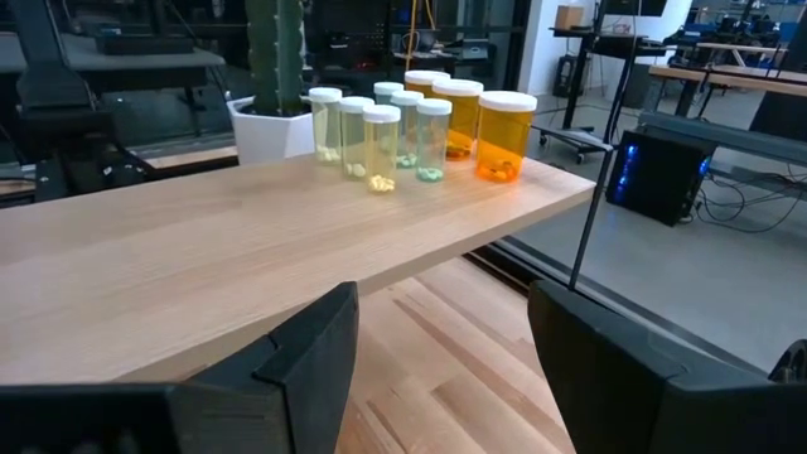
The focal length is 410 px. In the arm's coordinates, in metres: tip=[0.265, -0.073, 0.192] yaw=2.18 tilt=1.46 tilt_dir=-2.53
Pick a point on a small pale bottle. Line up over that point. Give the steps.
Small pale bottle: pixel (382, 115)
Where the gripper would land: (440, 435)
Gap right in the image ≈ -0.033 m
Gap up in the image ≈ 0.192 m
Image right, in the arm's axes = (cos(yaw), sin(yaw)) = (cos(2.18), sin(2.18)) = (-0.572, 0.820)
Image up, in the arm's axes = (-sin(yaw), cos(yaw)) = (-0.820, -0.572)
Move = gap right × image right + gap up × image up = -0.033 × (-0.572, 0.820) + 0.192 × (-0.820, -0.572) = (-0.139, -0.137) m
Target = tip + move = (0.265, -0.073) + (-0.139, -0.137) = (0.126, -0.210) m
Length of the move = √((-0.139)² + (-0.137)²) = 0.195 m
Lined up to begin with (within 0.02 m)? 0.195 ≥ 0.02, so no
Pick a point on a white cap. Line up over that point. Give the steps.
White cap: pixel (508, 101)
Where the gripper would land: (440, 435)
Gap right in the image ≈ 0.061 m
Gap up in the image ≈ 0.234 m
Image right, in the arm's axes = (cos(yaw), sin(yaw)) = (cos(2.18), sin(2.18)) = (-0.572, 0.820)
Image up, in the arm's axes = (-sin(yaw), cos(yaw)) = (-0.820, -0.572)
Move = gap right × image right + gap up × image up = 0.061 × (-0.572, 0.820) + 0.234 × (-0.820, -0.572) = (-0.227, -0.084) m
Target = tip + move = (0.265, -0.073) + (-0.227, -0.084) = (0.038, -0.157) m
Length of the move = √((-0.227)² + (-0.084)²) = 0.242 m
Lined up to begin with (within 0.02 m)? 0.242 ≥ 0.02, so no
